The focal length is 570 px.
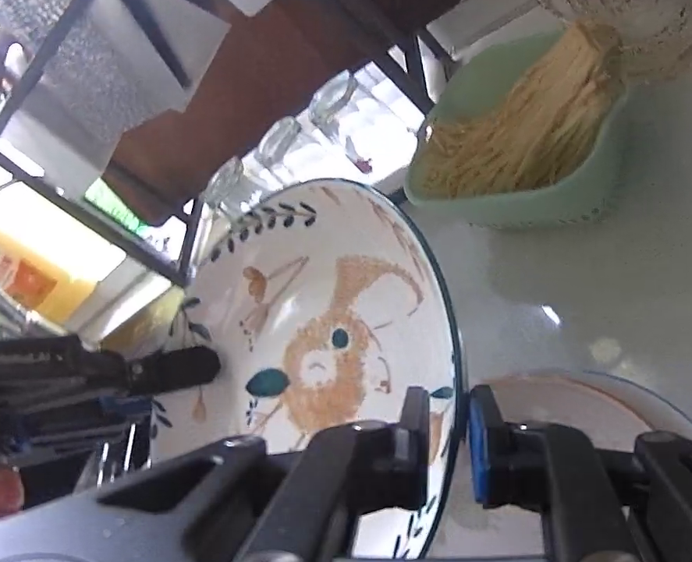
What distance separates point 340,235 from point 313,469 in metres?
0.134

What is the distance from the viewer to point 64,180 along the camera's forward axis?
17.56 inches

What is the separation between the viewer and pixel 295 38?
1.442ft

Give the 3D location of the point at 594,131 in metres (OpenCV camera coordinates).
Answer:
(0.126, -0.078, 0.270)

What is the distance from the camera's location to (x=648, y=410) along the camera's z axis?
201 mm

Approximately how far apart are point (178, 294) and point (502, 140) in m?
0.503

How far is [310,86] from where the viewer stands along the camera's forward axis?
1.548ft

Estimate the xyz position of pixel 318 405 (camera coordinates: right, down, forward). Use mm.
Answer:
(-11, 47, 214)

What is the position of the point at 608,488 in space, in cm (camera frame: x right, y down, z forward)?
(3.5, 2.9, 6.9)

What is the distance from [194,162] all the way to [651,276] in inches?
16.35

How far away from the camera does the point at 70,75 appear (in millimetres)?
378

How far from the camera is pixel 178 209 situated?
570 mm

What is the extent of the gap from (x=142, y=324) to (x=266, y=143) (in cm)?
38.4

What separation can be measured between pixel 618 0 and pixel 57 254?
800mm

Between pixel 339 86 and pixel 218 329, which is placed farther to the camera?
pixel 339 86

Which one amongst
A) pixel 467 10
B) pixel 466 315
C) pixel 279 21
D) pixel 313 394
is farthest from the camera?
pixel 467 10

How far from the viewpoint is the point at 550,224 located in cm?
32.0

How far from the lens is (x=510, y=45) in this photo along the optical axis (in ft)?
1.167

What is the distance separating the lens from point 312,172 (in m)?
0.502

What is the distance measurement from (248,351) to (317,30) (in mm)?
291

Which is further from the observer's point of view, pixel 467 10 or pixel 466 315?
pixel 467 10

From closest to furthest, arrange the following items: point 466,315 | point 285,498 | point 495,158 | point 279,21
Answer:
point 285,498 < point 495,158 < point 466,315 < point 279,21

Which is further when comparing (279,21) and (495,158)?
(279,21)
